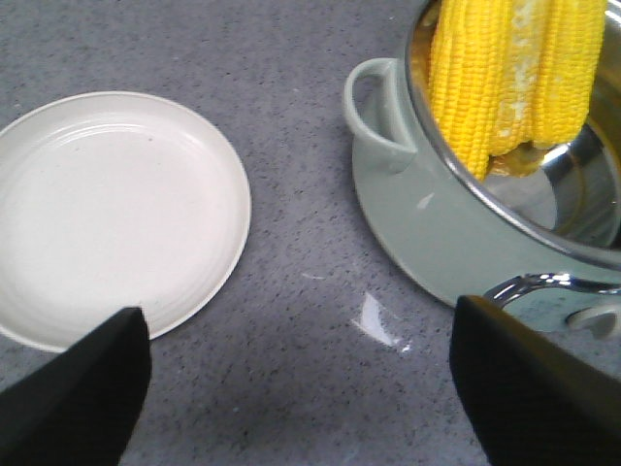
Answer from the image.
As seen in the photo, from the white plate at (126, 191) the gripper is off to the right.
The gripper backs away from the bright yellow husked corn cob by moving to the left.
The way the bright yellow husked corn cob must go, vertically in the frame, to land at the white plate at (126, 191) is down.
